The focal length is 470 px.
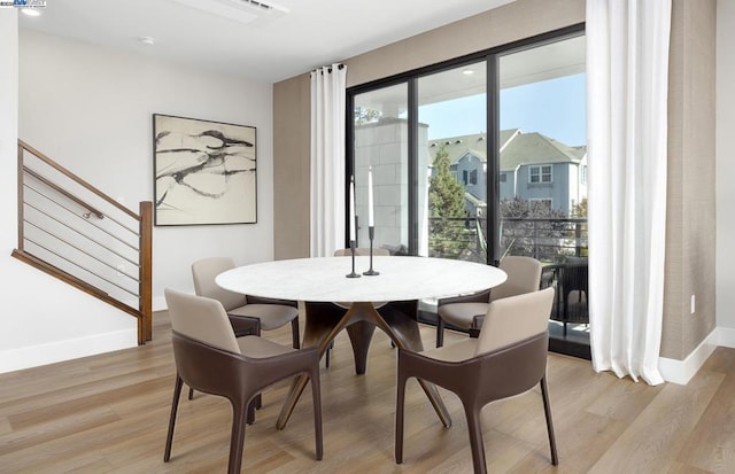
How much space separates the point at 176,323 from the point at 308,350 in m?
0.53

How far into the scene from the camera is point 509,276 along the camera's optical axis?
9.59 feet

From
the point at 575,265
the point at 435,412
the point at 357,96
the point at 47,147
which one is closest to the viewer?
the point at 435,412

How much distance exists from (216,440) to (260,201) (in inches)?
156

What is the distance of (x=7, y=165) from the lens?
3197 mm

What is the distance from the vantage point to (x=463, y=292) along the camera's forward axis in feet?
6.26

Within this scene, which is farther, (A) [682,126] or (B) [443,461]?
(A) [682,126]

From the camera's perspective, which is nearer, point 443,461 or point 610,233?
point 443,461

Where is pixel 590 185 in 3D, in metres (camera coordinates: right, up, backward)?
(1.48, 0.34, -3.13)

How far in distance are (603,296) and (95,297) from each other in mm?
3653

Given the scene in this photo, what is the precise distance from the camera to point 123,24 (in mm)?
4012

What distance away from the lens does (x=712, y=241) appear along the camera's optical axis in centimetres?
344

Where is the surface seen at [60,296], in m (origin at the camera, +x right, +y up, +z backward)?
(-2.22, -0.43, -3.42)

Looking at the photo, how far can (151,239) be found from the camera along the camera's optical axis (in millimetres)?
3779

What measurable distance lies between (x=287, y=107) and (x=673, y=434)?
4907 millimetres

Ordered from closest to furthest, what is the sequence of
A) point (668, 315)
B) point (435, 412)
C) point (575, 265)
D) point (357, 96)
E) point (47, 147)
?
point (435, 412) < point (668, 315) < point (575, 265) < point (47, 147) < point (357, 96)

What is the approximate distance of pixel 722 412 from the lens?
2.47 m

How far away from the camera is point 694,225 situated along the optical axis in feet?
10.00

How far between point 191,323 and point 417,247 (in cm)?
298

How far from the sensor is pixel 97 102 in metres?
4.53

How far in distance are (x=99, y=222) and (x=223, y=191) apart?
134 centimetres

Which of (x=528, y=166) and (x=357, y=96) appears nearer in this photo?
(x=528, y=166)

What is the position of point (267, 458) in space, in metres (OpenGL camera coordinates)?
(-0.43, -0.96, -2.04)
